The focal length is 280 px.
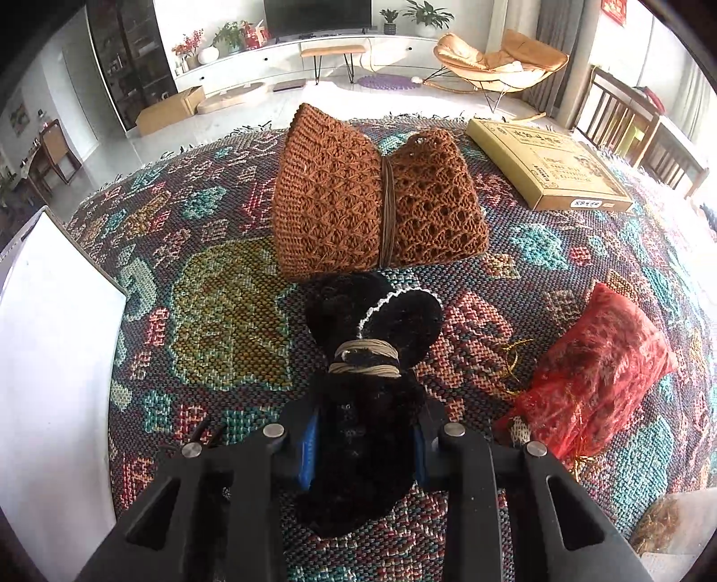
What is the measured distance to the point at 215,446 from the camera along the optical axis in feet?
0.36

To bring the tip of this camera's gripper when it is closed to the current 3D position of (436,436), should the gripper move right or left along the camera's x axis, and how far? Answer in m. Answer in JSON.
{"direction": "right", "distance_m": 0.023}

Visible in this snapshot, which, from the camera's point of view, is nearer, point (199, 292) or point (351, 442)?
point (351, 442)

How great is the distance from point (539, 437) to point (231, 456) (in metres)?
0.11

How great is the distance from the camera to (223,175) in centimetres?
20.5

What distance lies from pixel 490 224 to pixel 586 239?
98 mm

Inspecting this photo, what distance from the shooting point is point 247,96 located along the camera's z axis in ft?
4.92

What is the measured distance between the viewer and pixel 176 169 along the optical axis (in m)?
0.22

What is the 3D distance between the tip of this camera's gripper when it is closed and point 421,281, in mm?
63

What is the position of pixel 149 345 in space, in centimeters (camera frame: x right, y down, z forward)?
(-13.2, 2.3, 13.3)

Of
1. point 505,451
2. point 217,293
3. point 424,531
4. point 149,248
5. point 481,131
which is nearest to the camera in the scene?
point 505,451

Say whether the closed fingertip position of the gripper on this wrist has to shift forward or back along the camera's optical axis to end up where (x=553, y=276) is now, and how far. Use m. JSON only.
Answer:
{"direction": "forward", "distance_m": 0.023}

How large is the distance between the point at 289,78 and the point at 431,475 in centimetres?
261.2

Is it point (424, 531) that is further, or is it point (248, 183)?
point (248, 183)

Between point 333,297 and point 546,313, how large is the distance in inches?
5.01

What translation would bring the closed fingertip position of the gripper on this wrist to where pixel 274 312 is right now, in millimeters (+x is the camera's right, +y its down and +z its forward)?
(-47, -32, 13)

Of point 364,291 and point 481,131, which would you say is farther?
point 481,131

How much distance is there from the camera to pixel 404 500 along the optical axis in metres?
0.10

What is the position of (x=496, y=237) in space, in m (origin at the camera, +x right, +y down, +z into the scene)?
(0.091, -0.048, 0.168)

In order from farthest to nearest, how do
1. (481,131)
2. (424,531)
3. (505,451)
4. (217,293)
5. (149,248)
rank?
(481,131) > (149,248) > (217,293) > (424,531) > (505,451)

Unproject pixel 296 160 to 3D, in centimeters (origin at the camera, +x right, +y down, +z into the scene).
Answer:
(-2.9, -6.5, 10.7)

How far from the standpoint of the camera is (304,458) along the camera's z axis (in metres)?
0.07

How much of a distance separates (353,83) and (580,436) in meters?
2.31

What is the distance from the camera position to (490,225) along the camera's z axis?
6.82 inches

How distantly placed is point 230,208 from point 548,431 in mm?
235

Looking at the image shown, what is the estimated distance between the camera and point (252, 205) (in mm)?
183

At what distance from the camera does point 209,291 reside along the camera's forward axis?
150 millimetres
